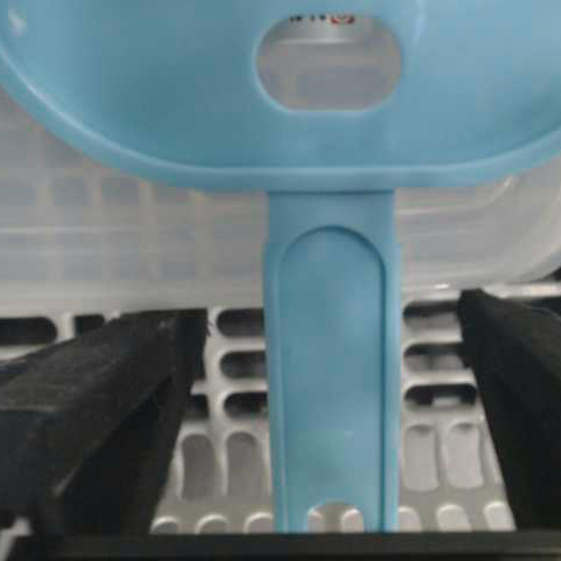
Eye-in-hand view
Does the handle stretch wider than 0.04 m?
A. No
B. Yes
A. No
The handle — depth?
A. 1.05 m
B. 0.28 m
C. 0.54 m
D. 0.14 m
D. 0.14 m
